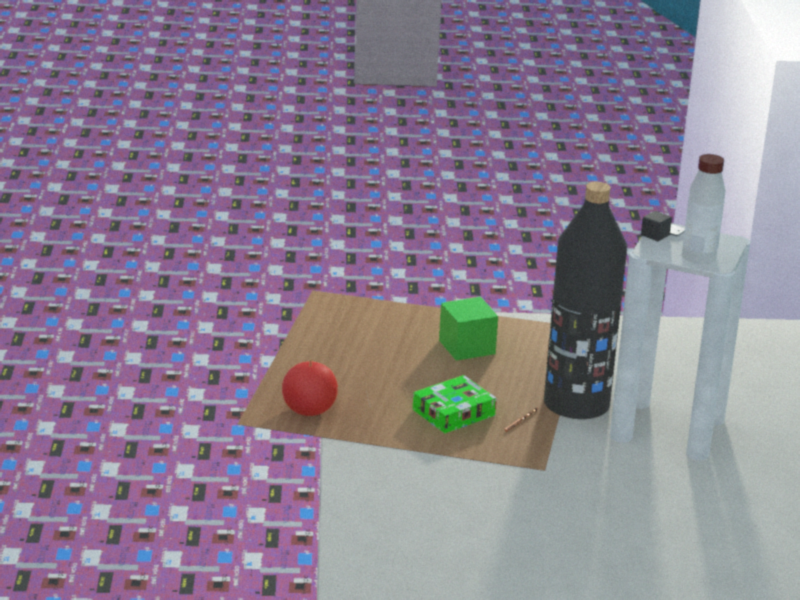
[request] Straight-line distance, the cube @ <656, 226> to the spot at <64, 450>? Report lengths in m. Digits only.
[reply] 2.00
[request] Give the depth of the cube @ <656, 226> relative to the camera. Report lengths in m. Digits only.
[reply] 2.27
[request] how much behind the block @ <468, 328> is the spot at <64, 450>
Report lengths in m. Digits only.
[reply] 1.43
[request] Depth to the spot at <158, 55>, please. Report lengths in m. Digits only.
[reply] 6.06
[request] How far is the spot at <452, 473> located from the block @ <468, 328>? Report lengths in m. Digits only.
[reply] 0.29
